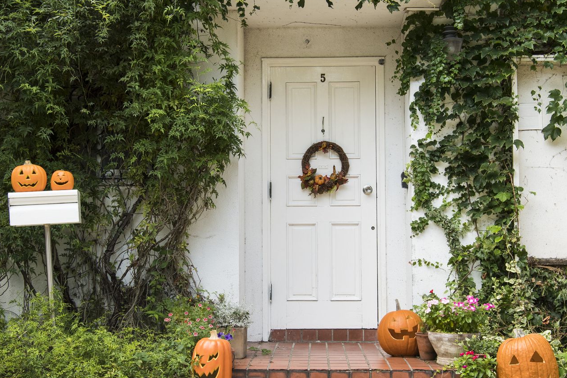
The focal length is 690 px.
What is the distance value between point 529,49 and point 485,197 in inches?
45.3

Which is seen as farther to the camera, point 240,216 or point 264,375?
point 240,216

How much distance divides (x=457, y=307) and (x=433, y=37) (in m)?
2.06

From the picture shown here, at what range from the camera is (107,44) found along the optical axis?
5063 millimetres

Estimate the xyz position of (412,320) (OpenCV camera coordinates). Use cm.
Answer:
(91, 93, 485)

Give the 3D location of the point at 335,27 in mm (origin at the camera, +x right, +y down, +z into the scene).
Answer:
(435, -1351, 5778)

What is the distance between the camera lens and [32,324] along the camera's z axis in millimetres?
4361

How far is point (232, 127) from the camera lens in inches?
201

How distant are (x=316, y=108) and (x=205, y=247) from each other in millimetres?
1503

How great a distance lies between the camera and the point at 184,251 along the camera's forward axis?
5176 millimetres

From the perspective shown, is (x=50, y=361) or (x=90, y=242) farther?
(x=90, y=242)

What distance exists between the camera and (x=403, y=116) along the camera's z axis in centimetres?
570

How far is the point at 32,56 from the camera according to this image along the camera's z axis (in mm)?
4858

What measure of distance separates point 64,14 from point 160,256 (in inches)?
72.3

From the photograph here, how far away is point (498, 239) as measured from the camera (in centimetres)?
500

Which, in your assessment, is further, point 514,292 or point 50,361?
point 514,292

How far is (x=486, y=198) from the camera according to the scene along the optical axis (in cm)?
513

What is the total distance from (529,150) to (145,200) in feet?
9.66

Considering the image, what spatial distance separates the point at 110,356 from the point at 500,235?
9.33 ft

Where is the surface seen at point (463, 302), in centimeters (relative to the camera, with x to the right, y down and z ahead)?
(128, 81, 490)

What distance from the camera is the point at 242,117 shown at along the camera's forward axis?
5.44 metres
